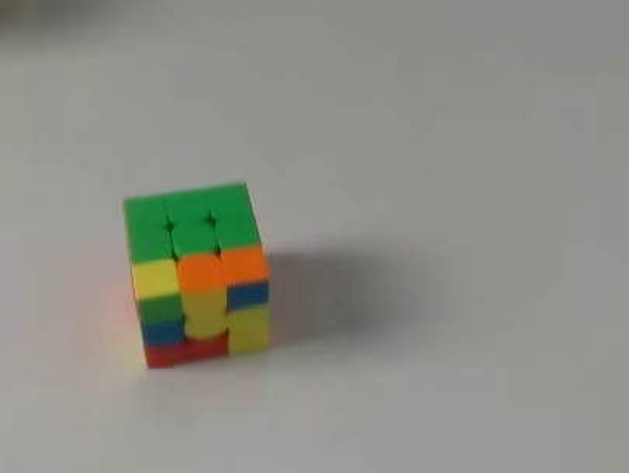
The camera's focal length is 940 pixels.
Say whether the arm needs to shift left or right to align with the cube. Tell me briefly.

Hmm, left.

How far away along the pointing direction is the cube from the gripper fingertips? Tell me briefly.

Looks like 0.242 meters.

